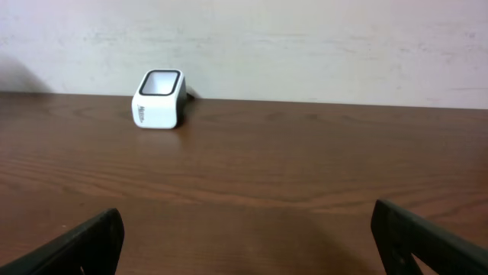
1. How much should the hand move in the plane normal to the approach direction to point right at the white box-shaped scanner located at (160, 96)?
left 15.7 cm, down 5.5 cm
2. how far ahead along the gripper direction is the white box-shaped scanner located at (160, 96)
38.6 cm
